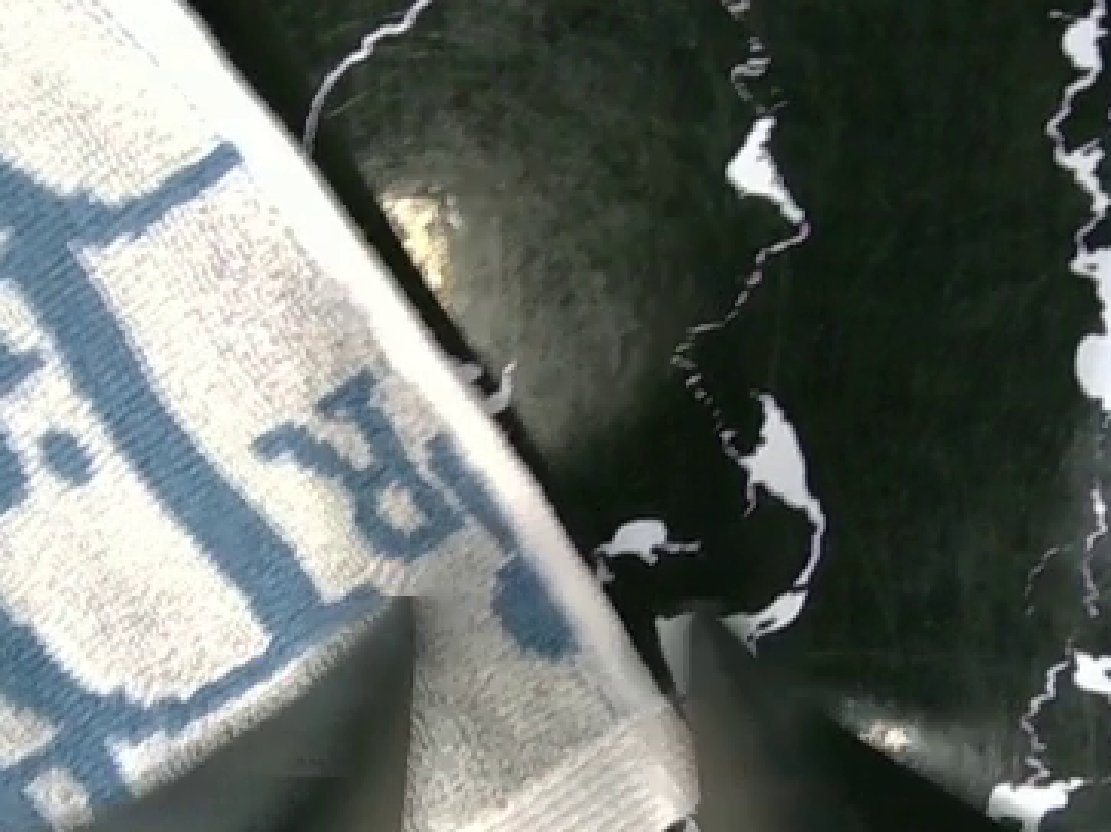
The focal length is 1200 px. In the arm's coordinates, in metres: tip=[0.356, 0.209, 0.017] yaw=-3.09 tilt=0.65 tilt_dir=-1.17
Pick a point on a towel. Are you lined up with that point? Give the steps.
Towel: pixel (10, 408)
Where the gripper would land if lowered vertically: (548, 631)
Offset right in the picture ~ -0.069 m
Offset up in the picture ~ 0.027 m
Picture right, in the arm's axes = (cos(yaw), sin(yaw)) = (cos(-3.09), sin(-3.09)) = (-0.999, -0.052)
Picture up, in the arm's axes = (-sin(yaw), cos(yaw)) = (0.052, -0.999)
Move = offset right * picture right + offset up * picture up = -0.069 * (-0.999, -0.052) + 0.027 * (0.052, -0.999) = (0.070, -0.023) m
Goal = tip + move = (0.356, 0.209) + (0.070, -0.023) = (0.426, 0.186) m
Distance to move = sqrt(0.070**2 + (-0.023)**2) = 0.074 m
Lined up (within 0.02 m)? 0.074 >= 0.02, so no
